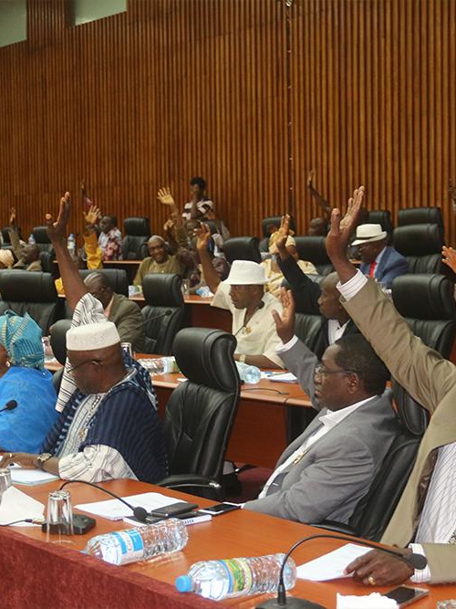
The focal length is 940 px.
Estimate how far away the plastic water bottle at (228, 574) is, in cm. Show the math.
Edges: (174, 585), (296, 572)
Physical span ≈ 28.3 cm
Span in the image = √((296 - 174)² + (585 - 572)²) = 123 px
Distance = focal length · physical span / span in the image = 940 · 28.3 / 123 = 216.3 cm
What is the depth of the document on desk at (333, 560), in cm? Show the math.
Edges: (301, 579), (370, 548)
Physical span ≈ 19.3 cm
Span in the image = √((370 - 301)² + (579 - 548)²) = 76 px
Distance = focal length · physical span / span in the image = 940 · 19.3 / 76 = 238.7 cm
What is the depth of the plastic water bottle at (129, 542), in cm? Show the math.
Edges: (84, 552), (187, 529)
Physical span ≈ 27.5 cm
Span in the image = √((187 - 84)² + (552 - 529)²) = 106 px
Distance = focal length · physical span / span in the image = 940 · 27.5 / 106 = 243.9 cm
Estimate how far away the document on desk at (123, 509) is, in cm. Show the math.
Edges: (75, 508), (183, 501)
Physical span ≈ 34.8 cm
Span in the image = √((183 - 75)² + (508 - 501)²) = 108 px
Distance = focal length · physical span / span in the image = 940 · 34.8 / 108 = 302.9 cm
